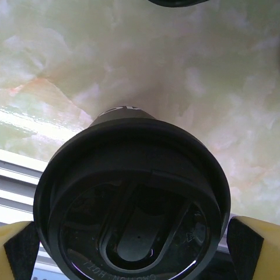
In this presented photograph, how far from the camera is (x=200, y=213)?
0.282ft

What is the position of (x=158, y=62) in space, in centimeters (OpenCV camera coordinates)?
(1.5, -6.3, 18.6)

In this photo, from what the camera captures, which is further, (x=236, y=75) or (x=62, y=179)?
(x=236, y=75)

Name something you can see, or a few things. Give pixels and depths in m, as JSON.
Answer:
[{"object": "takeout coffee", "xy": [133, 215], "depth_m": 0.084}]

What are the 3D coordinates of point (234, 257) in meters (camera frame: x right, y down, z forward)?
(0.037, 0.046, 0.090)

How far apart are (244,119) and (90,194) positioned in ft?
0.573

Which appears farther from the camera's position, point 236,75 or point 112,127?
point 236,75

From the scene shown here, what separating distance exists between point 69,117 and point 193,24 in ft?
0.411

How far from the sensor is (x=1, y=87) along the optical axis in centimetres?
18.1

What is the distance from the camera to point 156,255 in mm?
91

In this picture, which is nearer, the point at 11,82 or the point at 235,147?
the point at 11,82

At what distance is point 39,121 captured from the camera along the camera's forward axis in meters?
0.193

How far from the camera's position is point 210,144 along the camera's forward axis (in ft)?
0.706

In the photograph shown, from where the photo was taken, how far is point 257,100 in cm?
20.4

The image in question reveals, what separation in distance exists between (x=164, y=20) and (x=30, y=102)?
128mm

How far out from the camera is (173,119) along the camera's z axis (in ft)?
0.668

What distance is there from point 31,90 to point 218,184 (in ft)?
0.530

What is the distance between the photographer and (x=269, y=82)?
20.0 cm
